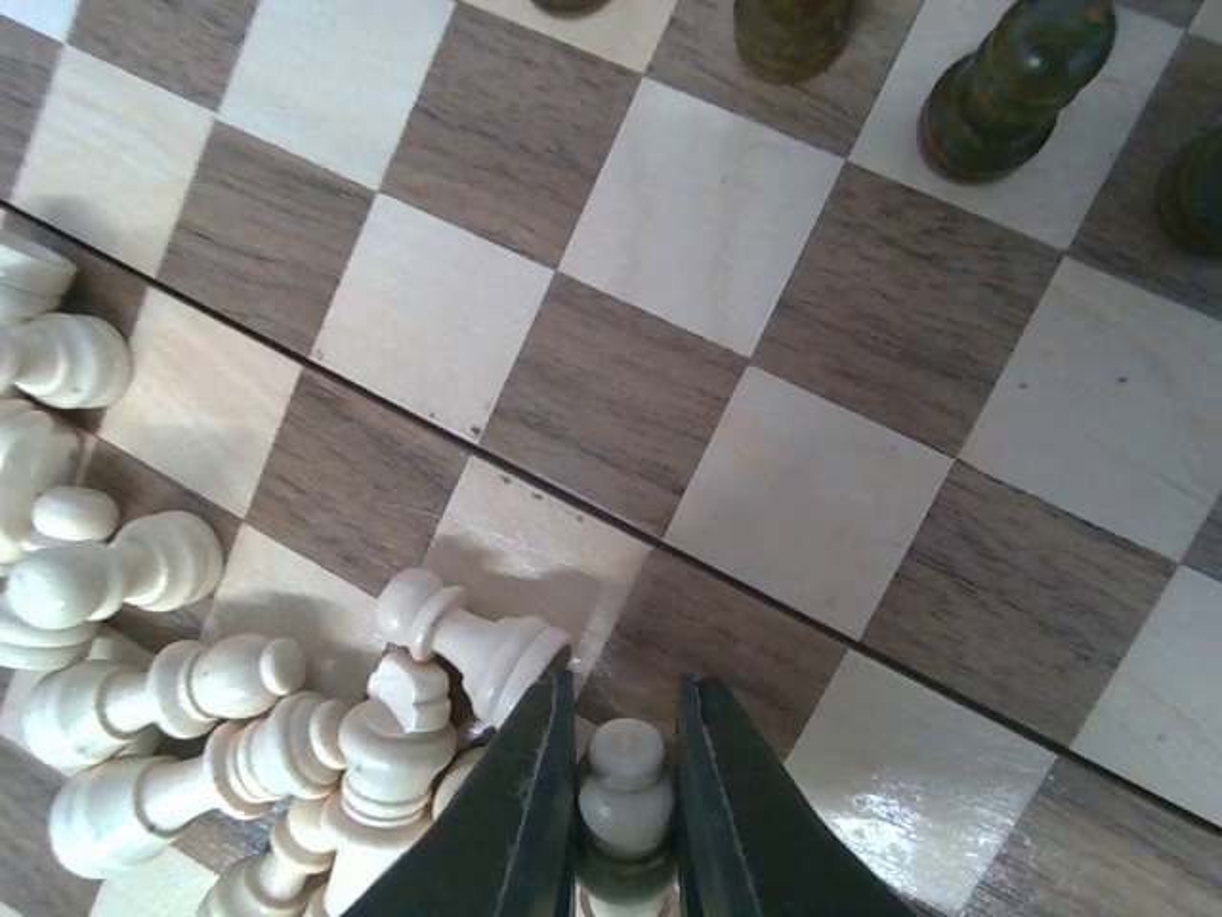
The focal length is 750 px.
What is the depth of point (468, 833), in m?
0.06
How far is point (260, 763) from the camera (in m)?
0.11
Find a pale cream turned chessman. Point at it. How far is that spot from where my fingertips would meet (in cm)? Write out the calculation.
Where the fingertips would meet: at (625, 721), depth ≈ 9.6 cm
Pale cream turned chessman: at (86, 711), depth ≈ 11.3 cm
Ahead = object depth - fingertip depth = 11.3 - 9.6 = 1.7 cm
Right of the fingertips ≈ -8.2 cm
Down from the fingertips ≈ 0.5 cm
Straight-line distance = √(ahead² + right² + down²) = √(1.7² + (-8.2)² + 0.5²) = 8.4 cm
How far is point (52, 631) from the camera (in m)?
0.12
